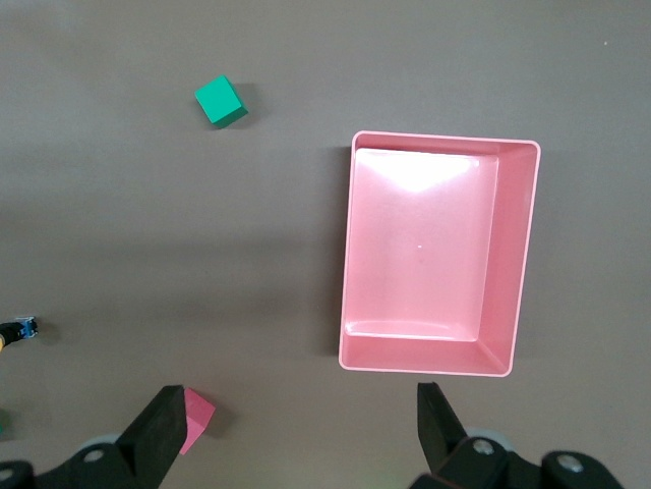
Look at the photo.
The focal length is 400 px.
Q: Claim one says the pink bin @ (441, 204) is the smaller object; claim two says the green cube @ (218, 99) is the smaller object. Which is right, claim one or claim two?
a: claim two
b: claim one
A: a
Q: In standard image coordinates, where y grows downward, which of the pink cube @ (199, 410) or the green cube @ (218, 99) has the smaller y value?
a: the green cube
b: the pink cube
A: a
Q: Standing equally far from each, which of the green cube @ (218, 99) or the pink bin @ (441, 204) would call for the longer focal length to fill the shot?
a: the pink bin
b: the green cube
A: b
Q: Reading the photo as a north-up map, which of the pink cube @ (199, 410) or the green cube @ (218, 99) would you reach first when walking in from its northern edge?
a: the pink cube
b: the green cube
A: b
